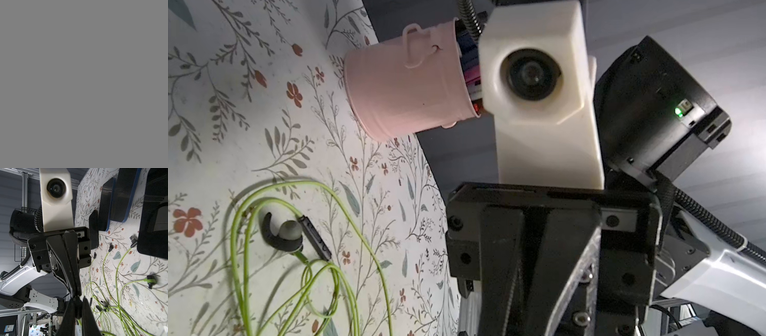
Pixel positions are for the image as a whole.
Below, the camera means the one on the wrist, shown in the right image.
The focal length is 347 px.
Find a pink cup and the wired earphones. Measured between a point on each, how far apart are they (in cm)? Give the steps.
Pink cup: pixel (405, 86), depth: about 32.9 cm
Wired earphones: pixel (284, 237), depth: about 21.1 cm
Offset in the image plane: about 13.4 cm
Depth offset = 32.9 - 21.1 = 11.8 cm
Total distance = sqrt(offset in the image plane^2 + depth offset^2) = sqrt(13.4^2 + 11.8^2) = 17.9 cm
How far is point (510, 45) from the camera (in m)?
0.115
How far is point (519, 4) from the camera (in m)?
0.113
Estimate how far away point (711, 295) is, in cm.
30.0
